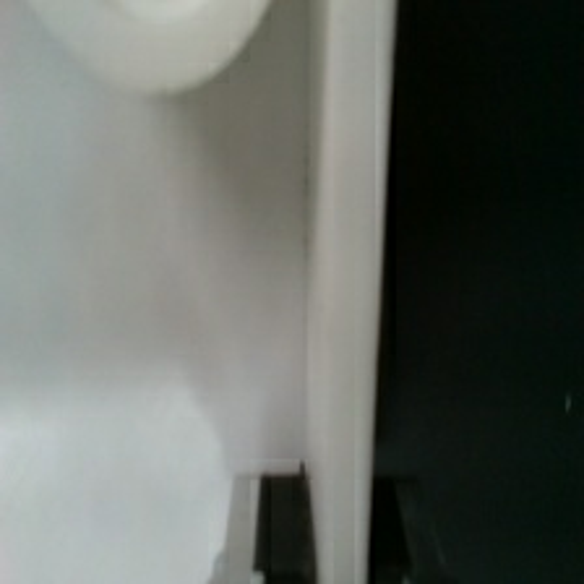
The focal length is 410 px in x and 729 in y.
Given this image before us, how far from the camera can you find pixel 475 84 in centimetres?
8.1

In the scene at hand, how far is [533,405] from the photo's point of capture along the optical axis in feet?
0.32

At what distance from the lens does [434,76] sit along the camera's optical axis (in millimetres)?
81

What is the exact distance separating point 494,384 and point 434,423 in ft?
0.06

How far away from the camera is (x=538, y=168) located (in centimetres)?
8.5

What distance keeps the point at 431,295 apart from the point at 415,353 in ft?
0.04

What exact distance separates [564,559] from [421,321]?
5.3cm

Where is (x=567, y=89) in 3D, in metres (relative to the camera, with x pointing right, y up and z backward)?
(0.054, 0.022, -0.083)

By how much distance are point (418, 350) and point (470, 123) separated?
1.39 inches

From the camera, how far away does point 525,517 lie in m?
0.10

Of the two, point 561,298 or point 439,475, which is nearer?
point 561,298

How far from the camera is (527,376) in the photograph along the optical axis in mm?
95

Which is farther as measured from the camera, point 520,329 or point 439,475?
point 439,475

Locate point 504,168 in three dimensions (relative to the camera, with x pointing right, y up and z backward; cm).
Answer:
(4.3, 1.4, -8.5)

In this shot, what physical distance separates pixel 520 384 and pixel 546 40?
43 mm

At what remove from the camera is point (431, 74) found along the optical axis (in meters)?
0.08

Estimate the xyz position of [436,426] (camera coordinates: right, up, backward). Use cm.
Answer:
(3.7, -2.1, -11.0)

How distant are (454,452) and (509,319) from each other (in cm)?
2.9

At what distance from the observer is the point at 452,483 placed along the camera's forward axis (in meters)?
0.11

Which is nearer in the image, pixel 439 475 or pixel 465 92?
pixel 465 92

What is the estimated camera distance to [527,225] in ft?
0.29
